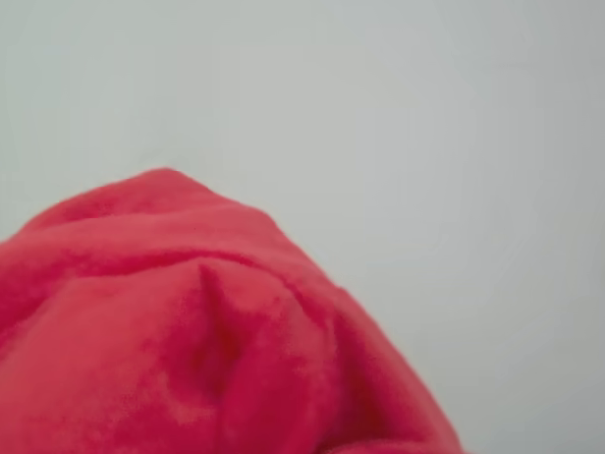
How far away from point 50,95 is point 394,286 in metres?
0.438

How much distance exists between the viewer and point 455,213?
1.591 feet

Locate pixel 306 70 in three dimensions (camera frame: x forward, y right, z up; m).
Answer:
(0.487, 0.000, 0.144)

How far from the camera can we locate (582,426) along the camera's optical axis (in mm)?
496

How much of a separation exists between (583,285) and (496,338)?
82mm

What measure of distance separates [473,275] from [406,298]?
61mm

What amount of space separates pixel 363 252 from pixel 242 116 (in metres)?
0.182

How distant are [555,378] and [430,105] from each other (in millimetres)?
277

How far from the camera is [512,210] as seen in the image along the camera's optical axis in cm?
47.6

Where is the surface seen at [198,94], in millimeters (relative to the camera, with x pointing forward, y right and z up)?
(507, -107, 136)

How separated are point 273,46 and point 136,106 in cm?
15.6

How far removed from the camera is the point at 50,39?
524mm

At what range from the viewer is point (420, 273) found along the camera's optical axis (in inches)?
19.59

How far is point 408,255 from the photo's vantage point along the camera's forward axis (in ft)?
1.631

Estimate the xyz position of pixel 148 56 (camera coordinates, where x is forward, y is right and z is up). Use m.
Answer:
(0.510, -0.161, 0.180)

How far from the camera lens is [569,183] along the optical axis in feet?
1.525

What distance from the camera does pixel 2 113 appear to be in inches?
21.71

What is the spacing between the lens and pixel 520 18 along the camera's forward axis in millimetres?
446
